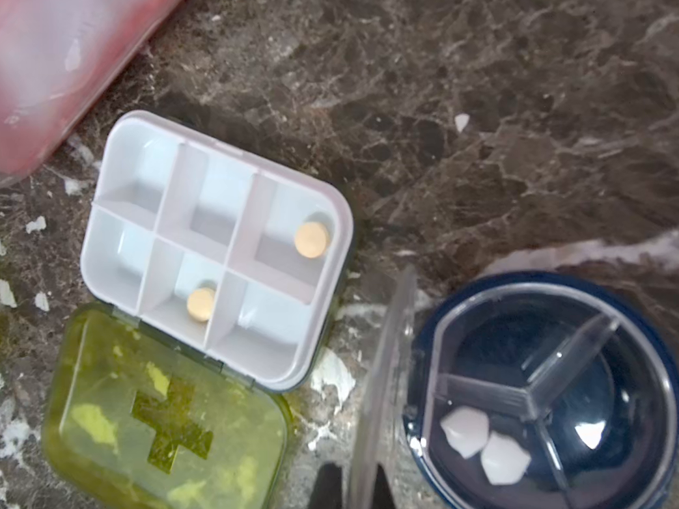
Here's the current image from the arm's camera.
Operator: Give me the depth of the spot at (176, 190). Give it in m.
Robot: 0.145m
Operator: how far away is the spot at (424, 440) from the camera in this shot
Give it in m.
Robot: 0.134m
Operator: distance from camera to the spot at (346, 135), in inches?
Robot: 5.7in
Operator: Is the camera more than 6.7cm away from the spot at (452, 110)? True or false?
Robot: true
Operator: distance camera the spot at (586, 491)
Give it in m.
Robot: 0.124m
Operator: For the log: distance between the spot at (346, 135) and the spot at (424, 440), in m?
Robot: 0.093m
